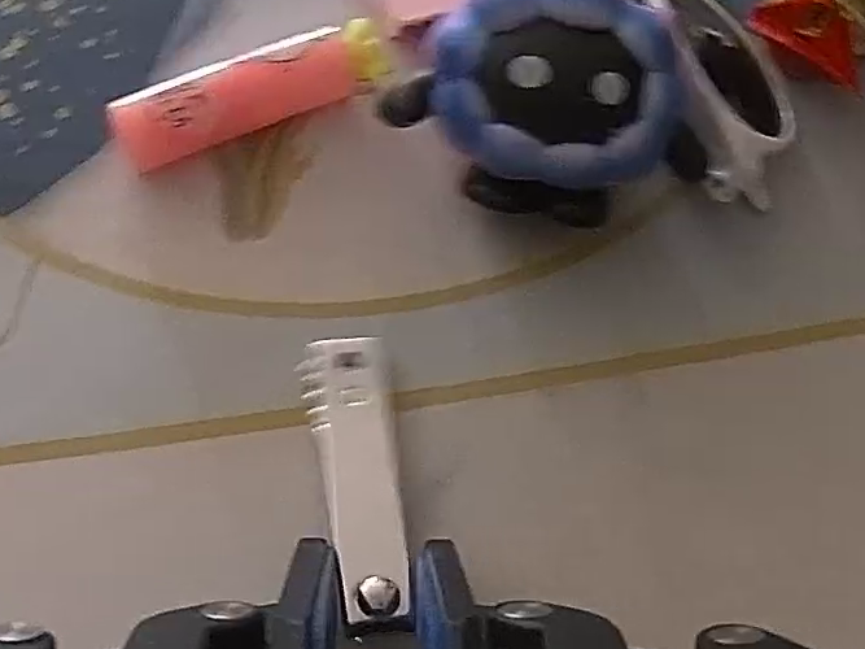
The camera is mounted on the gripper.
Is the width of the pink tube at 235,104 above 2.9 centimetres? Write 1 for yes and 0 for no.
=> 0
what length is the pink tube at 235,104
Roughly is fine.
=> 5 centimetres.
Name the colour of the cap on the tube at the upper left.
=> The cap is yellow.
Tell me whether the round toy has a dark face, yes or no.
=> Yes, the toy's face is black.
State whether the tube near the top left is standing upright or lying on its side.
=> It is lying on its side.
